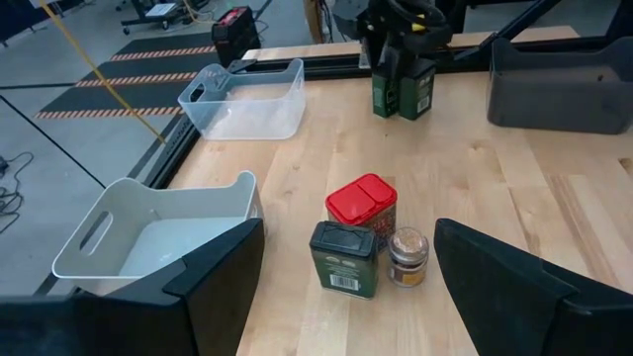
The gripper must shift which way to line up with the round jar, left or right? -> right
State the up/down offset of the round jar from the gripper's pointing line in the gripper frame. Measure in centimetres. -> down: 10.2 cm
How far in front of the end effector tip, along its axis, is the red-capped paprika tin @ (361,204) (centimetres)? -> 19.2 cm
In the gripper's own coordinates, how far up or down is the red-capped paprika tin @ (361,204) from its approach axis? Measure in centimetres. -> down: 7.3 cm
